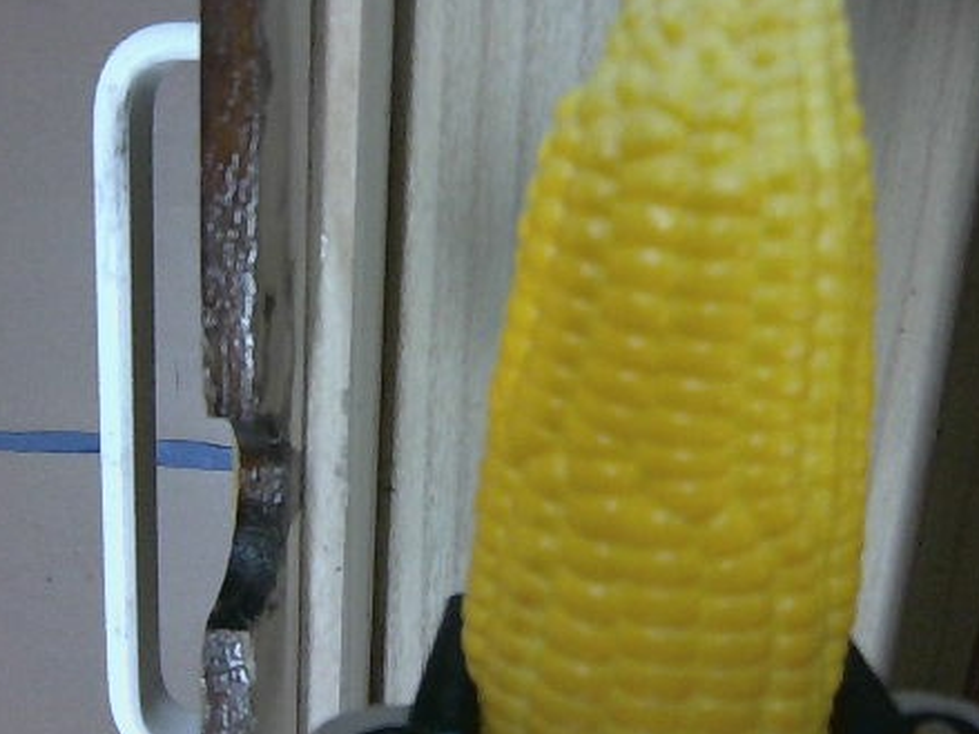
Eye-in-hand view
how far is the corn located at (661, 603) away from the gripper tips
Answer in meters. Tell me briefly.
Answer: It's 0.050 m.
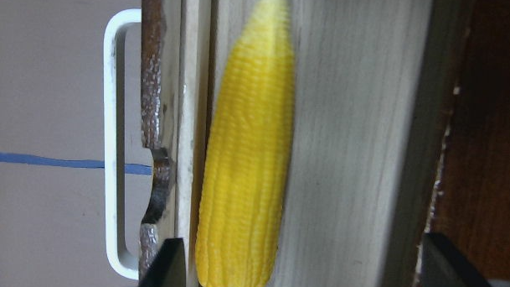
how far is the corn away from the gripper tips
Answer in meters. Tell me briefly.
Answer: It's 0.047 m.
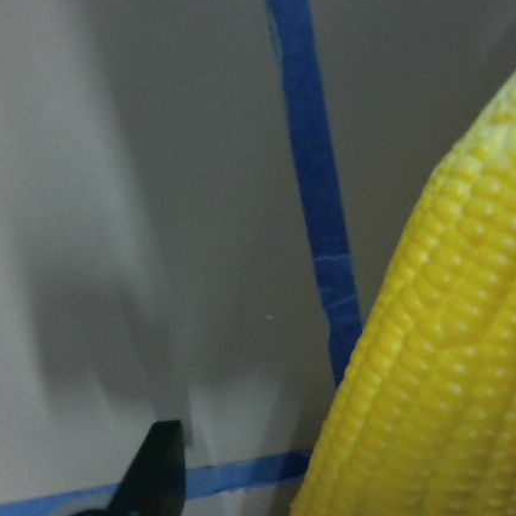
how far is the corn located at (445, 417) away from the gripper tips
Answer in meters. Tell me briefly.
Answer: It's 0.051 m.
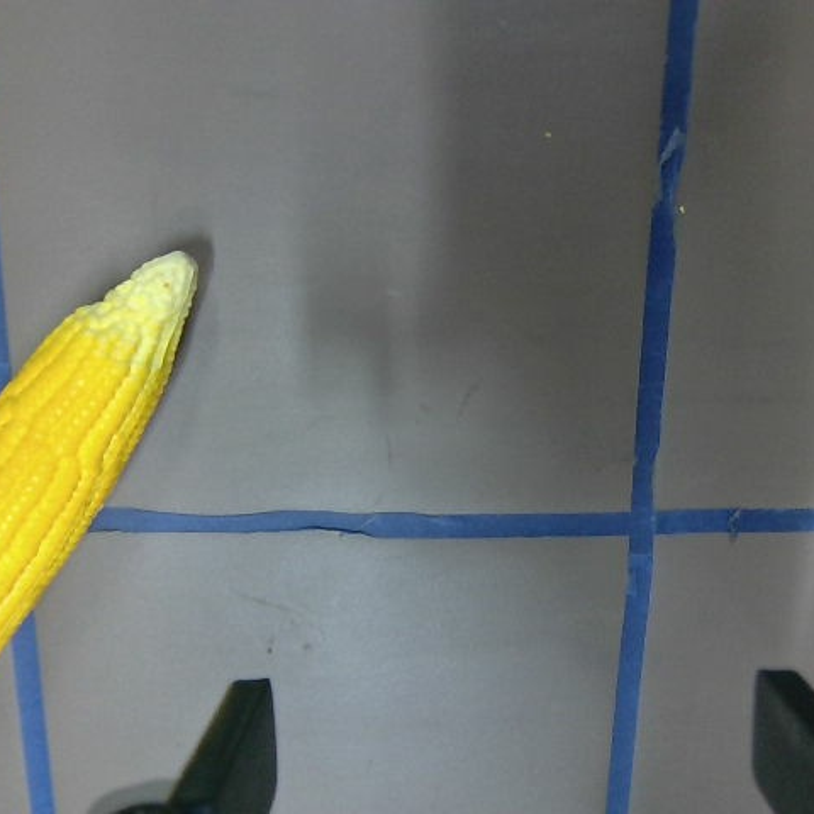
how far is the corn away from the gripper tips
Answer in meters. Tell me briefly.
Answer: It's 0.186 m.
